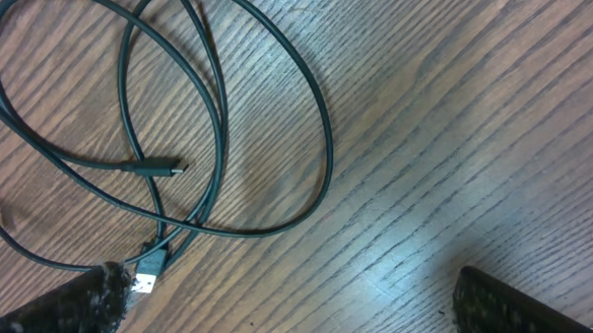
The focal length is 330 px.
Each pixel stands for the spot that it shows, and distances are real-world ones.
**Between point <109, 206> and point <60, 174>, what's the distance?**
36 mm

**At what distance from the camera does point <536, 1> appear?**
151 mm

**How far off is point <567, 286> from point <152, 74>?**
262 mm

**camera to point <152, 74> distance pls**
180 mm

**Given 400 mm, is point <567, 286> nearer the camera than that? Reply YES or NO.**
YES

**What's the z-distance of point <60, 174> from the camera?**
203 mm

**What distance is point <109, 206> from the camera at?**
205 mm

